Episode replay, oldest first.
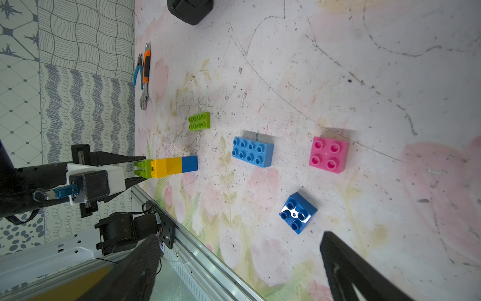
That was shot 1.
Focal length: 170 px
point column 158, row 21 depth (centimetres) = 51
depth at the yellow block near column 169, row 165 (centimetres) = 33
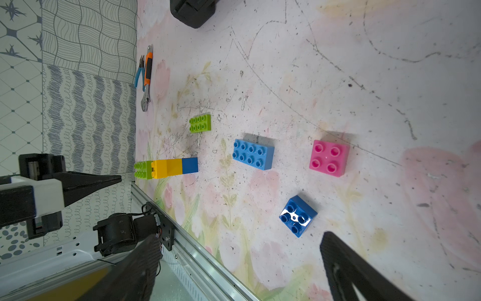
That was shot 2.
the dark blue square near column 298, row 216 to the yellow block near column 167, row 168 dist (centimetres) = 24
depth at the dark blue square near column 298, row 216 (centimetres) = 20
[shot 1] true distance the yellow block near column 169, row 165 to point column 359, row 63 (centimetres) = 32
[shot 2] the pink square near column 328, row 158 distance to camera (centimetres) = 18
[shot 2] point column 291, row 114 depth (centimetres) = 23
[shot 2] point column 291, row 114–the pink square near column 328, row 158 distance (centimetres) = 8
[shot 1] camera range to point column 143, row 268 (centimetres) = 8
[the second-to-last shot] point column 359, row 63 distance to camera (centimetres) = 17
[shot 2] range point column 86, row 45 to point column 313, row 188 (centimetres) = 83
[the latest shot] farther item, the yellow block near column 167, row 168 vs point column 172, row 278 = point column 172, row 278
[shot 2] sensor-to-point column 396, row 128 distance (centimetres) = 16
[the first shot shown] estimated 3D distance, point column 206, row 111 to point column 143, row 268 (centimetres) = 30
